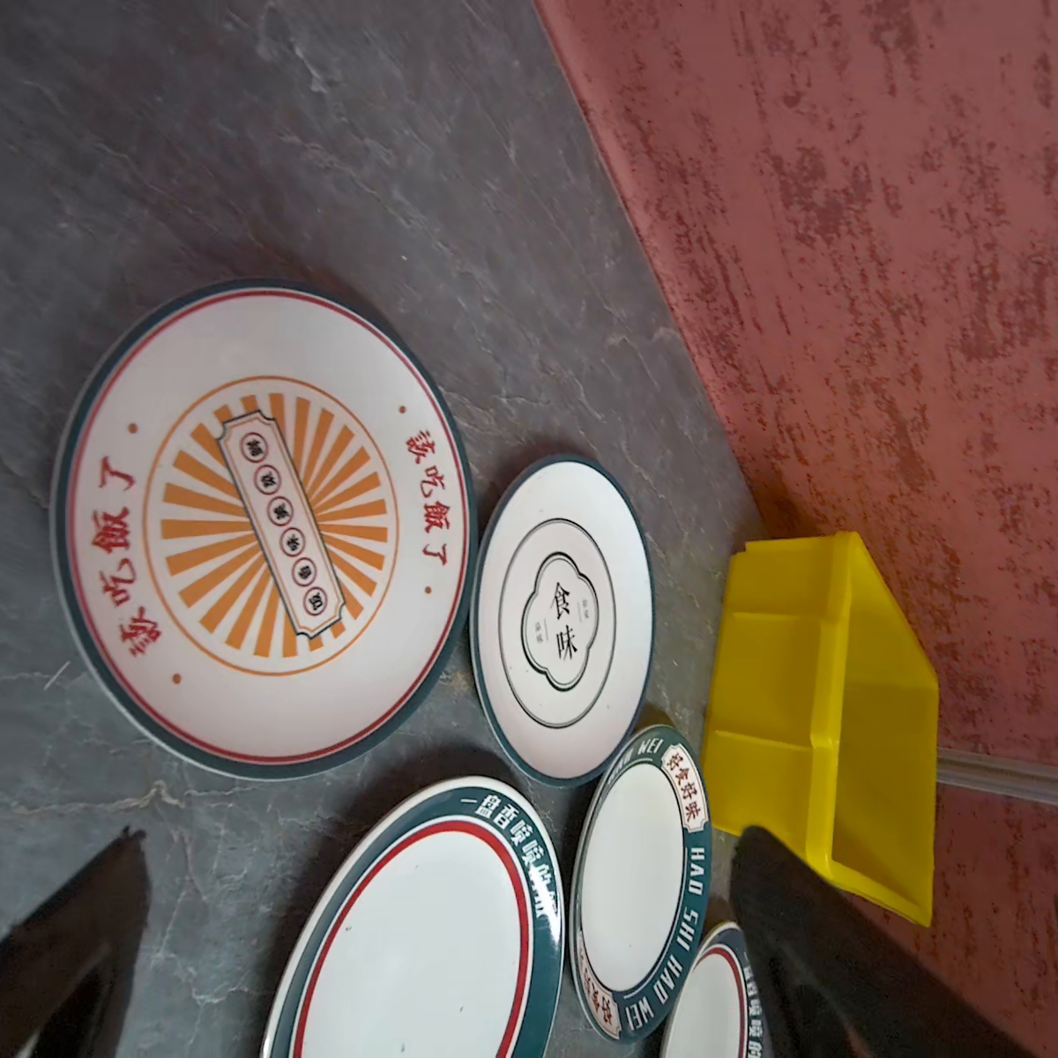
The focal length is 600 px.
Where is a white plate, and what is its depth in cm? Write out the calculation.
Pixel: (262, 490)
Edge pixels: (221, 771), (300, 288)
Span in the image = sqrt((300 - 221)^2 + (771 - 288)^2) = 489 px
Physical span: about 17.4 cm
Depth = focal length * physical span / span in the image = 600 * 17.4 / 489 = 21.3 cm
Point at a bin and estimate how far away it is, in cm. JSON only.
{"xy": [826, 696], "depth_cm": 43.1}
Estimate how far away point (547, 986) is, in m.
0.323
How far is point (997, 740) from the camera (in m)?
0.744
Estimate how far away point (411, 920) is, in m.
0.277
